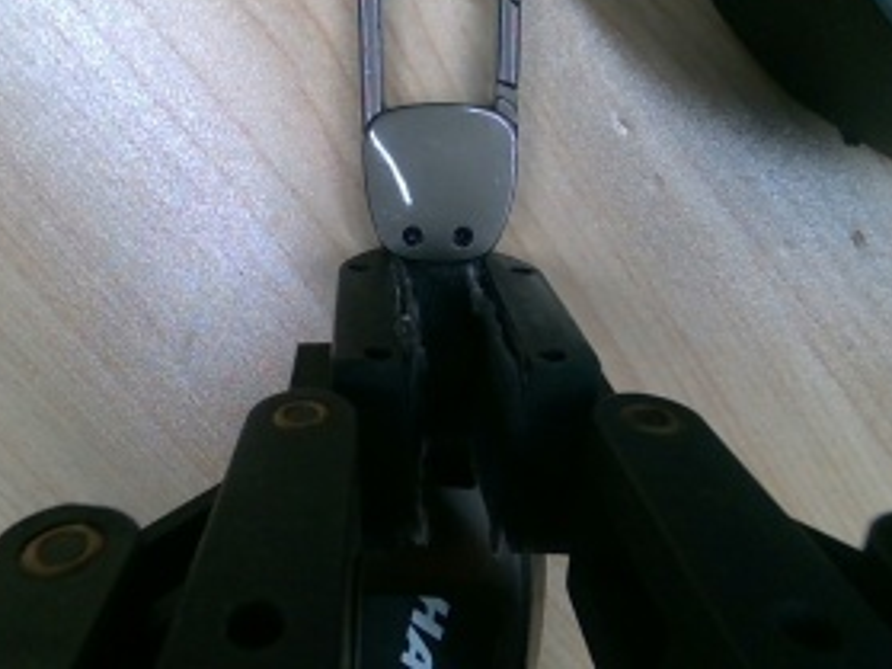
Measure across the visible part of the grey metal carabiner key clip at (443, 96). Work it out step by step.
True span ≈ 2.1 cm
Edge pixels: (362, 96), (516, 96)
Span in the image = 516 - 362 = 154 px
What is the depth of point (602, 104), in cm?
9.9
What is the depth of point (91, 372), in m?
0.111
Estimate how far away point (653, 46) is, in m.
0.097
